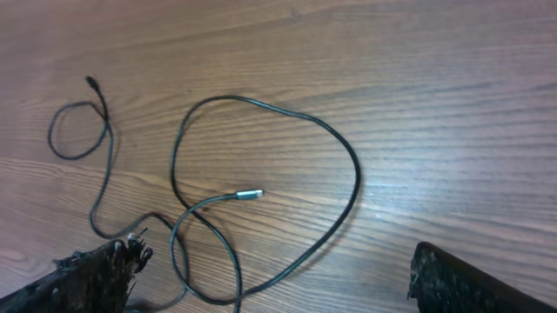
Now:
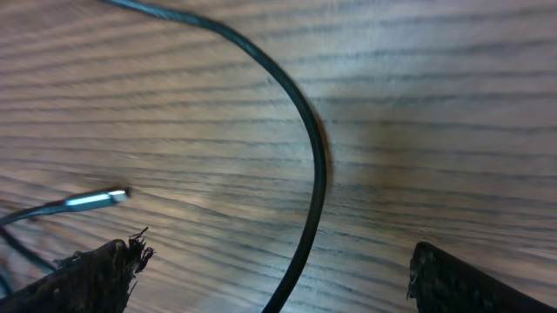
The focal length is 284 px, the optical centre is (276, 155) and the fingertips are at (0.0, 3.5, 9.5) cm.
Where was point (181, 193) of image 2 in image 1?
[291, 192]
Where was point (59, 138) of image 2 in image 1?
[230, 167]
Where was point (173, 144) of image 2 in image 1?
[289, 169]
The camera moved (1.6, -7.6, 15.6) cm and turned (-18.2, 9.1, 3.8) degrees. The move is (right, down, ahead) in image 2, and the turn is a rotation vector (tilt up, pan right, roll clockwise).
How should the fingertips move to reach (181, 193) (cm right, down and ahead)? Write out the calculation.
Match in image 1: (291, 192)
Lens distortion: small
With the camera's turn undone = (291, 192) rotated by (18.2, -9.1, -3.8) degrees = (245, 101)
Parallax in y = 101 - 193 = -92 px
Pixels from centre = 101 - 155 = -54 px
Depth = (focal length * move down - pixels from centre * move ahead) / parallax = (284 * (-7.6) - (-54) * 15.6) / (-92) = (-2158.4 - (-842.4)) / (-92) = -1316 / (-92) = 14.3 cm
Right of the camera = (x - centre x) * depth / focal length = (181 - 276) * 14.3 / 284 = -4.8 cm
Down from the camera = (y - centre y) * depth / focal length = (193 - 155) * 14.3 / 284 = 1.9 cm
From the fingertips = (right, down, depth) - fingertips = (-4.8, 1.9, 14.3) - (0.0, 3.5, 9.5) = (-4.8, -1.6, 4.8) cm
Is that point where the fingertips would close? no
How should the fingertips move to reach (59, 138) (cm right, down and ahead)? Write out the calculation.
Match in image 1: (230, 167)
Lens distortion: small
With the camera's turn undone = (230, 167) rotated by (18.2, -9.1, -3.8) degrees = (177, 78)
Parallax in x = 177 - 59 = 118 px
Pixels from centre = 177 - 276 = -99 px
Depth = (focal length * move right - pixels from centre * move ahead) / parallax = (284 * 1.6 - (-99) * 15.6) / 118 = (454.4 - (-1544.4)) / 118 = 1998.8 / 118 = 16.9 cm
Right of the camera: about -13.1 cm
Down from the camera: about -1.0 cm
From the fingertips = (right, down, depth) - fingertips = (-13.1, -1.0, 16.9) - (0.0, 3.5, 9.5) = (-13.1, -4.5, 7.4) cm
Is that point where the fingertips would close? no
